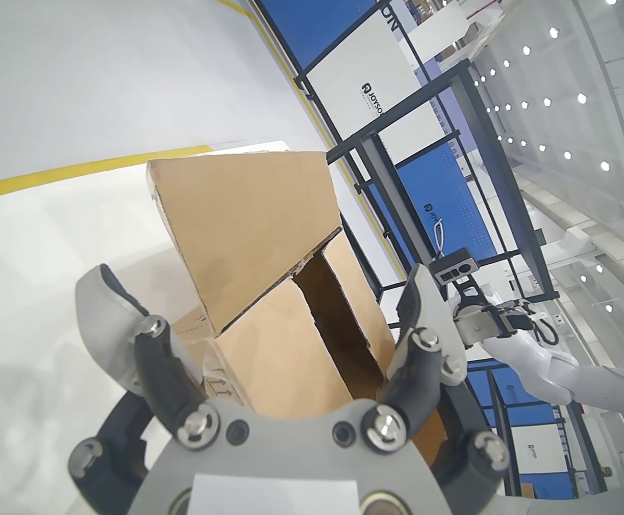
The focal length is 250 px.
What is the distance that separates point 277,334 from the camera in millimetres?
215

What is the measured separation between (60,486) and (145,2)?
2.235m

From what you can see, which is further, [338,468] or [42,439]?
[42,439]

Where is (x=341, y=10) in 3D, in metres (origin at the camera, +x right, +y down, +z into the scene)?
(0.301, -2.420, 2.331)

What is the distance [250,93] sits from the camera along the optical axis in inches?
75.72

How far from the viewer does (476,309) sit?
15.76 inches

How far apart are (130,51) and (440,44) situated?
12.487 ft

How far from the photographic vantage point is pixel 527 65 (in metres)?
4.189

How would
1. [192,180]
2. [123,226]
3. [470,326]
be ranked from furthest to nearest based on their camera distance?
[470,326] → [123,226] → [192,180]

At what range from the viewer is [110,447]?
2.54 inches

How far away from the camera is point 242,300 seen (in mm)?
188

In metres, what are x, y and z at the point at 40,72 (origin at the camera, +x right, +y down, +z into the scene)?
(-1.018, -0.702, 0.759)

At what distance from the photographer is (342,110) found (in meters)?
2.735

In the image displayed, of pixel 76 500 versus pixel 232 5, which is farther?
pixel 232 5

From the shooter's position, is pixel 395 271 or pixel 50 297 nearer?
pixel 50 297

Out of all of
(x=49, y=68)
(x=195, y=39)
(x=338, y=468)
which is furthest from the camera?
(x=195, y=39)

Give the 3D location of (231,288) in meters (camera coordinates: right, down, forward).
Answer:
(-0.059, 0.023, 0.178)

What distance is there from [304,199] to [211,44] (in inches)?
86.67

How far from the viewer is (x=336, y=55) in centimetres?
252.5

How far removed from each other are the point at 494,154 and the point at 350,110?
7.755 ft

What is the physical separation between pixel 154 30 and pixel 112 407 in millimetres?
1979

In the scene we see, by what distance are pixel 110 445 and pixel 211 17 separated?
2788 mm

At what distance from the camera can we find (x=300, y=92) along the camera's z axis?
274.5 centimetres
